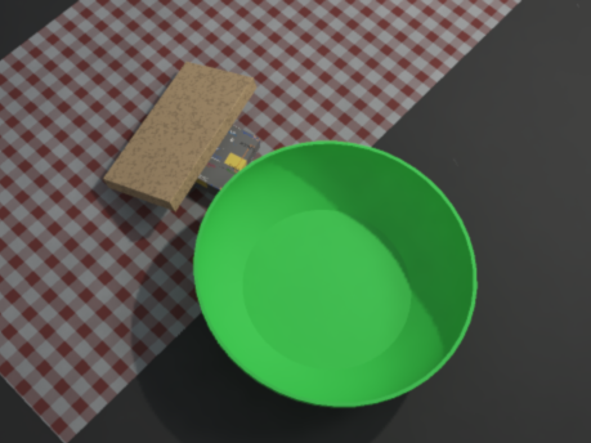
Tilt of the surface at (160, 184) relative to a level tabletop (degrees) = 20
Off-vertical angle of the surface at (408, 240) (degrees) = 53
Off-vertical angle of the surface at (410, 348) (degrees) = 51
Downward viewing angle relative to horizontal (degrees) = 65
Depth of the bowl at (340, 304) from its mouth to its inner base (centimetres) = 5
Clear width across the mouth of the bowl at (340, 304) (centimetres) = 21
